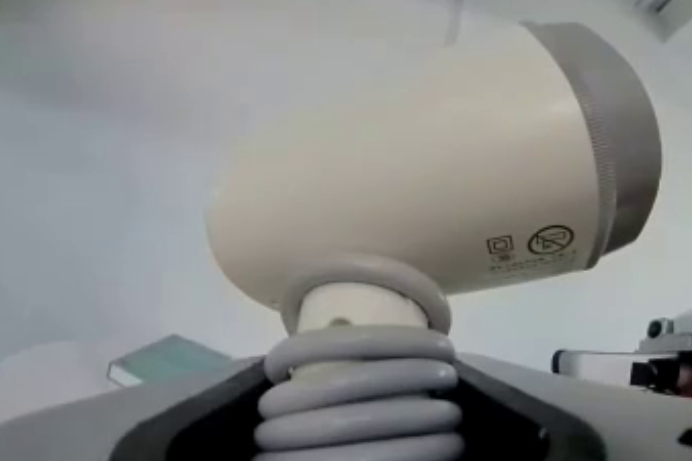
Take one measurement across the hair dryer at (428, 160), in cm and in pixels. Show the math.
Actual size: about 7.9 cm
Endpoints: (410, 74), (457, 294)
Size in pixels = sqrt((457 - 410)^2 + (294 - 74)^2) = 225 px
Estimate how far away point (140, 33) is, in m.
1.007
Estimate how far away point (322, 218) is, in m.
0.102
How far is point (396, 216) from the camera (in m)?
0.097
